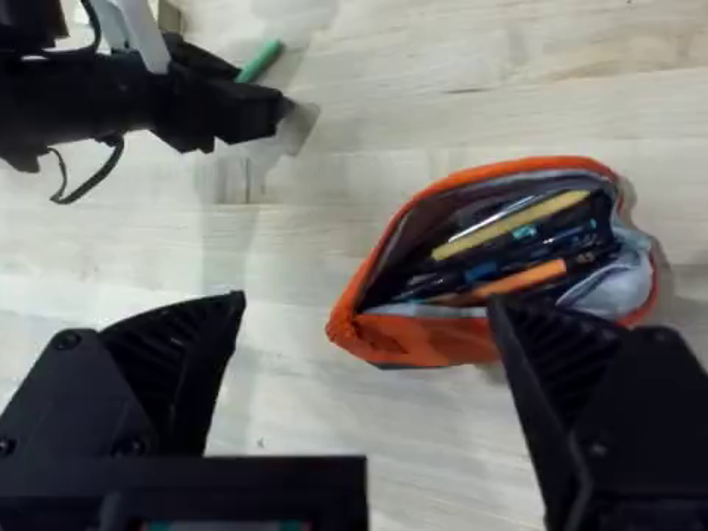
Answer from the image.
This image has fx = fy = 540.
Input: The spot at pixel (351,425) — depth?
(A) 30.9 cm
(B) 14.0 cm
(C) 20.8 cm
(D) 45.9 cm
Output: D
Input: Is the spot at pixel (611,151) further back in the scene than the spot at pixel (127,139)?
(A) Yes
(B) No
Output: B
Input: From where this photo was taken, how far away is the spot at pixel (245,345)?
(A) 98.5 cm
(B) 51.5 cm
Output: B
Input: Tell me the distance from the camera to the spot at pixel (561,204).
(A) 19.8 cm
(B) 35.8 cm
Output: B
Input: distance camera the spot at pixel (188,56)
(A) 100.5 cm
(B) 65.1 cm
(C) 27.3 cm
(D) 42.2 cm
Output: D
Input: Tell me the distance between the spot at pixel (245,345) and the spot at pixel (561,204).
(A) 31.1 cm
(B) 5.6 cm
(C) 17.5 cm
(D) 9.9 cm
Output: A
